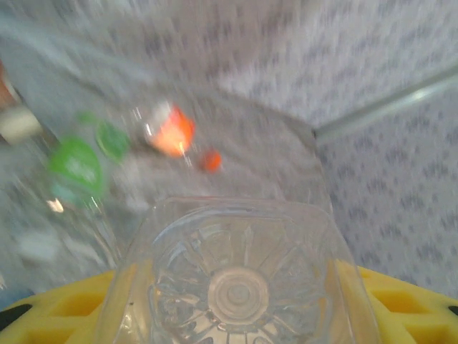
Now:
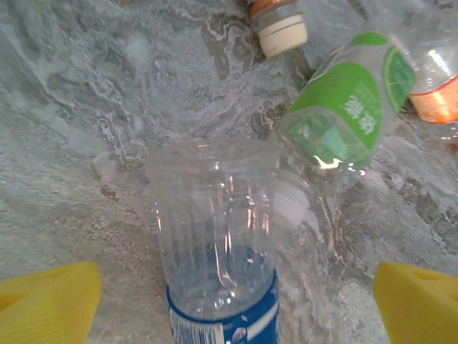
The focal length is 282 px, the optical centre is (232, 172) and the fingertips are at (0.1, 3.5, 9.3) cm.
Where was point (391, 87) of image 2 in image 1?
[104, 145]
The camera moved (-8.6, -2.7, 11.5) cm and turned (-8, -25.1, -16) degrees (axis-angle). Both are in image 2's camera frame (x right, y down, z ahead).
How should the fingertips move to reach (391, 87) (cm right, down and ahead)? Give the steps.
Same point in image 1: (104, 145)
Lens distortion: small
Without the rotation = (104, 145) rotated by (8, 25.1, 16) degrees = (249, 92)
Shift in x = 249 - 391 = -142 px
Pixels from centre = 249 - 232 = 17 px
Depth = (focal length * move right - pixels from centre * move ahead) / shift = (282 * (-8.6) - 17 * 11.5) / (-142) = (-2425.2 - 195.5) / (-142) = -2620.7 / (-142) = 18.5 cm
Right of the camera: about 10.6 cm
Down from the camera: about -5.7 cm
Offset = (right, down, depth) - fingertips = (10.6, -5.7, 18.5) - (0.1, 3.5, 9.3) = (10.5, -9.2, 9.2) cm
Between the fingers? no
